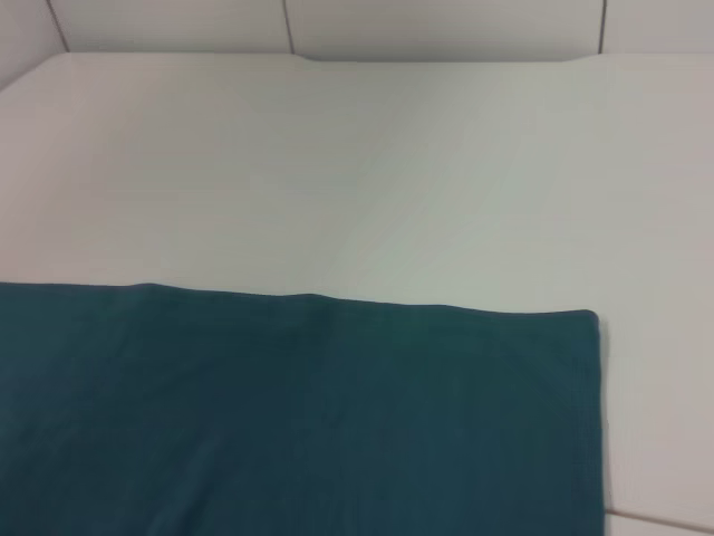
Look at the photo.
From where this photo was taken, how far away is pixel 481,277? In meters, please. About 0.51 m.
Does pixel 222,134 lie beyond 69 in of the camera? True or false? False.
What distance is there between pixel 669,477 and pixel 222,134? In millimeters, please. About 563 mm.
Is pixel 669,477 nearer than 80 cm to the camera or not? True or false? True.
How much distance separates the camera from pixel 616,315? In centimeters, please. About 46 cm.
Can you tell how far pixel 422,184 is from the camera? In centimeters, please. About 62 cm.
